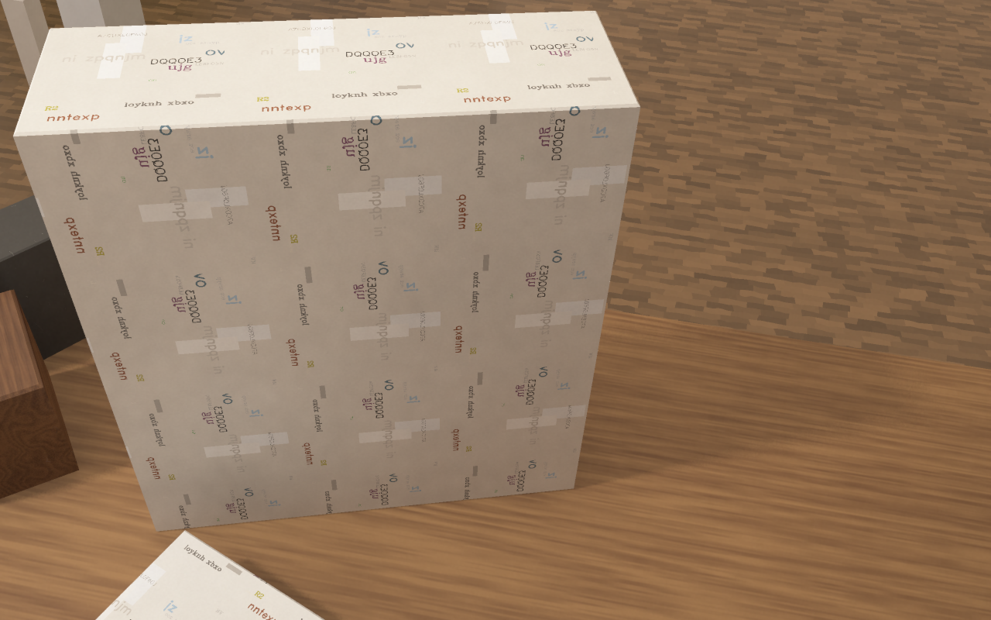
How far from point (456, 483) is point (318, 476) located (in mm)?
60

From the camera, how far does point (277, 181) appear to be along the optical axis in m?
0.300

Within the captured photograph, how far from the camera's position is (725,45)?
2.552m

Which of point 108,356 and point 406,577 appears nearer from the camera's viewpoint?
point 108,356

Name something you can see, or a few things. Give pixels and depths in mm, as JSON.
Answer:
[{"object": "box", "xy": [337, 250], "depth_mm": 323}]

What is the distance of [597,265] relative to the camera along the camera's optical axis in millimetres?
346

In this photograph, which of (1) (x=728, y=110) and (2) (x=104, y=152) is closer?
(2) (x=104, y=152)

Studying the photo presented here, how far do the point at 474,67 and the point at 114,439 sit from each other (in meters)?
0.261

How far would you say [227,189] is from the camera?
0.299m

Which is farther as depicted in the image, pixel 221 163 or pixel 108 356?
pixel 108 356

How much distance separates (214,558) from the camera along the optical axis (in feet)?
1.233

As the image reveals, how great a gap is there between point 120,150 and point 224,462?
15.3cm

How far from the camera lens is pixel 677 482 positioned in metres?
0.449

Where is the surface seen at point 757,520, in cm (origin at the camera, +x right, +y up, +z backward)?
(11.8, -9.5, -43.6)

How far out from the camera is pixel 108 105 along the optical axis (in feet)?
0.941

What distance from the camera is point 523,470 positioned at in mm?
427

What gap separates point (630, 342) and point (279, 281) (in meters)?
0.235

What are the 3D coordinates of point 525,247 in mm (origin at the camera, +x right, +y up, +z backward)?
(10, 21, -335)
